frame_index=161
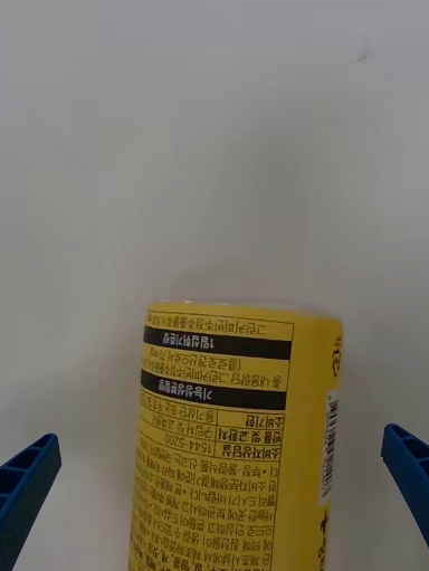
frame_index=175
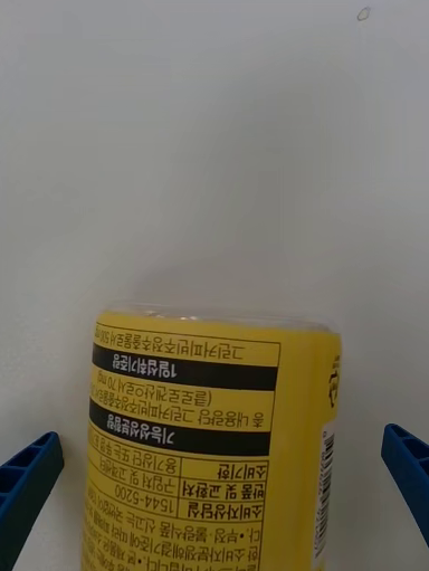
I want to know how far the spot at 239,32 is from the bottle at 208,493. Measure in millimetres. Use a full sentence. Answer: From the spot at 239,32 to the bottle at 208,493 it is 148 mm.
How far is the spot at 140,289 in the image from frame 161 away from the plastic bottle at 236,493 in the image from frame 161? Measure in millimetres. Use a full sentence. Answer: The distance separating the spot at 140,289 in the image from frame 161 and the plastic bottle at 236,493 in the image from frame 161 is roughly 89 mm.
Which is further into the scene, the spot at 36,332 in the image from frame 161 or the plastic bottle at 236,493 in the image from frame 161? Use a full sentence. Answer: For the spot at 36,332 in the image from frame 161 versus the plastic bottle at 236,493 in the image from frame 161, the deeper object is the spot at 36,332 in the image from frame 161.
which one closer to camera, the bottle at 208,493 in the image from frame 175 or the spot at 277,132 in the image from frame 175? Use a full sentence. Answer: Between the bottle at 208,493 in the image from frame 175 and the spot at 277,132 in the image from frame 175, the one that comes first in depth is the bottle at 208,493 in the image from frame 175.
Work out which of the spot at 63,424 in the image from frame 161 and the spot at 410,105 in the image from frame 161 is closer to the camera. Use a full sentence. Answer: Of the two, the spot at 63,424 in the image from frame 161 and the spot at 410,105 in the image from frame 161, the one nearest the camera is the spot at 63,424 in the image from frame 161.
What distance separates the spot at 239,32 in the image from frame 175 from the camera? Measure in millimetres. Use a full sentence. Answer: The photo places the spot at 239,32 in the image from frame 175 at a depth of 157 mm.
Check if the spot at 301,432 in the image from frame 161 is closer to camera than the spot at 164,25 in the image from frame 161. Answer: Yes.
